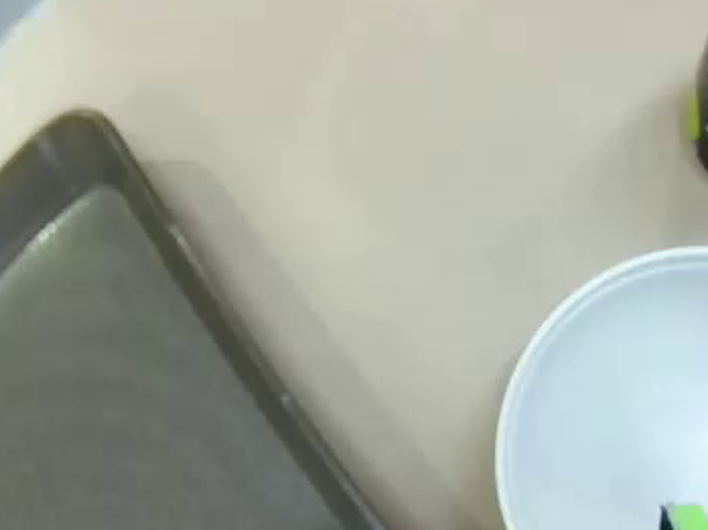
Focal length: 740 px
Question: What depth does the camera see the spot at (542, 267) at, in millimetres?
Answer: The camera is 247 mm from the spot at (542, 267).

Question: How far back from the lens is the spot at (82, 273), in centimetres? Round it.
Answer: The camera is 27 cm from the spot at (82, 273).

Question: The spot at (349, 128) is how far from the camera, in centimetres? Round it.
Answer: I'd estimate 27 cm.

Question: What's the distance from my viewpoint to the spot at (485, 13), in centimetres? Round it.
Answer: Roughly 27 cm.

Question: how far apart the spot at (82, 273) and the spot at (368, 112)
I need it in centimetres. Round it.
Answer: Close to 12 cm.

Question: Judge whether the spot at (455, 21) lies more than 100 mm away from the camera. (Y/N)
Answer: Y

